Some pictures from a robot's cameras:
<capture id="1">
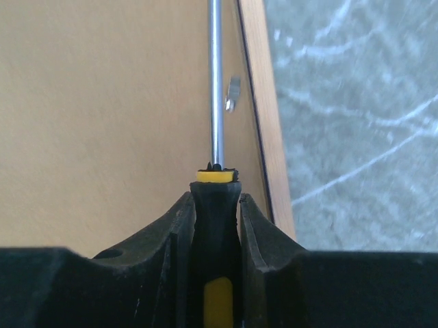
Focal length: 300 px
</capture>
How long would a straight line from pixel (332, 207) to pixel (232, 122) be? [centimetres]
11.7 centimetres
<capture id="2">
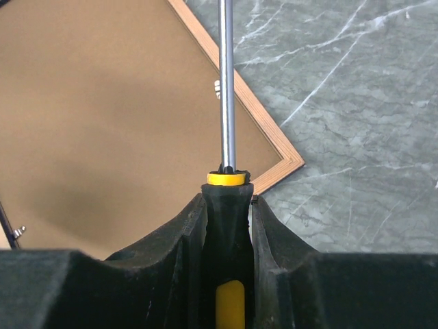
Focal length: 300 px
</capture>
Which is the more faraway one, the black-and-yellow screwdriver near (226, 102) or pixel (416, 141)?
Pixel (416, 141)
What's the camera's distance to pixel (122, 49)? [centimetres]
38.1 centimetres
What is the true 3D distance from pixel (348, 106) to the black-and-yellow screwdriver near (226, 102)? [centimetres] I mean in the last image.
23.4 centimetres
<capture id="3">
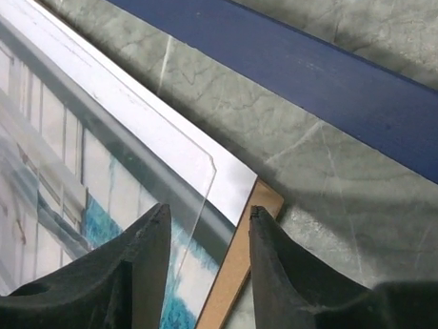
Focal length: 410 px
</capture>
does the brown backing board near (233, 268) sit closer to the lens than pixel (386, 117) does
No
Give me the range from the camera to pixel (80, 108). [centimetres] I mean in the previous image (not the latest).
38.4 centimetres
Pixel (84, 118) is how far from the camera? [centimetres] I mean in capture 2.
38.0 centimetres
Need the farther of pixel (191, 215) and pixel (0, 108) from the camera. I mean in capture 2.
Pixel (0, 108)
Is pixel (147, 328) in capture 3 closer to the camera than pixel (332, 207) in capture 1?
Yes
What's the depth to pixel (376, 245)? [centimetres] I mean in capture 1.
26.7 centimetres
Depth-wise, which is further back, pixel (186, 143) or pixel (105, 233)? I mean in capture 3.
Pixel (105, 233)
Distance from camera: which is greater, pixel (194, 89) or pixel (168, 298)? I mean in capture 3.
Pixel (168, 298)
